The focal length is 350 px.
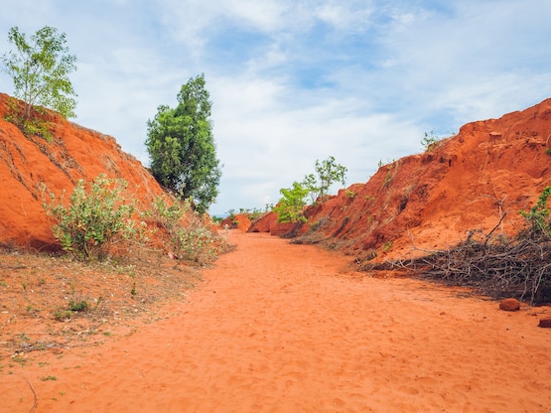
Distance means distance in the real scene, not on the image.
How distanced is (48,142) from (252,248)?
12.0 metres

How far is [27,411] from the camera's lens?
3134 millimetres

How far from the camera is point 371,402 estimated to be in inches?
142

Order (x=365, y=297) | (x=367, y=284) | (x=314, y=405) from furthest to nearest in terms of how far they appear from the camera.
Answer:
(x=367, y=284)
(x=365, y=297)
(x=314, y=405)

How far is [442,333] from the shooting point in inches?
217

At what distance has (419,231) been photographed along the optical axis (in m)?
12.7

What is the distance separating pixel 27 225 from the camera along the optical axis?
8492 mm

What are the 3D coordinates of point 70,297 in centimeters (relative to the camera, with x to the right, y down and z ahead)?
(-366, 162, 615)

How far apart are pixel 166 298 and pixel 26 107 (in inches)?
316

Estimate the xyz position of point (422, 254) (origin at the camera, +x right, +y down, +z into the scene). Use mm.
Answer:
(4391, 1442, 10556)

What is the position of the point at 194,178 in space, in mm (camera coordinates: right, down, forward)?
(-4477, -1552, 19068)

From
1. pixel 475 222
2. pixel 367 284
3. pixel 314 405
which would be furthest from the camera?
pixel 475 222

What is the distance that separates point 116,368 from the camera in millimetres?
4188

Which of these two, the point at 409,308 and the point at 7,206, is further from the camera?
the point at 7,206

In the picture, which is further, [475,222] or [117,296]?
[475,222]

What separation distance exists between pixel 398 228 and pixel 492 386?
10522mm

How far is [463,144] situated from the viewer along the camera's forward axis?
49.3ft

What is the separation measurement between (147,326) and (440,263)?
780 cm

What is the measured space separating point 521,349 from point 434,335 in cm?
111

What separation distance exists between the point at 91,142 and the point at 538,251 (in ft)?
48.0

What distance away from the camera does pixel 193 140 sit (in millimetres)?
18709

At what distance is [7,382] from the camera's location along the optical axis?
354 centimetres

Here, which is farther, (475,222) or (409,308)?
(475,222)
